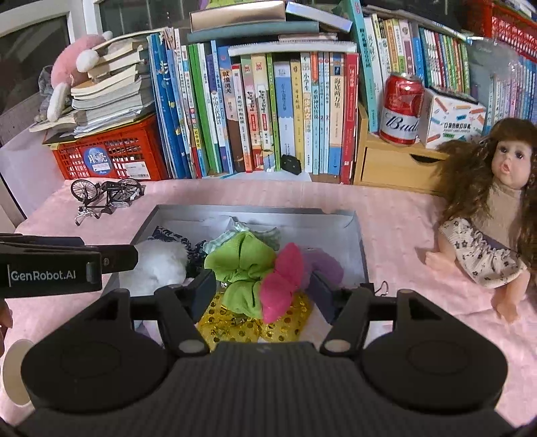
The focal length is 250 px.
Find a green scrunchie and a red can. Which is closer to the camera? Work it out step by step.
Green scrunchie: pixel (243, 260), depth ≈ 21.9 cm
Red can: pixel (403, 90), depth ≈ 29.7 cm
Comparison: 21.9 < 29.7
Answer: green scrunchie
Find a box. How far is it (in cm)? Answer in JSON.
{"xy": [446, 119], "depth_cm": 31.3}
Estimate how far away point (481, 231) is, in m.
0.253
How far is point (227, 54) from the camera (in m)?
0.349
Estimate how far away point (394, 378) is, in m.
0.041
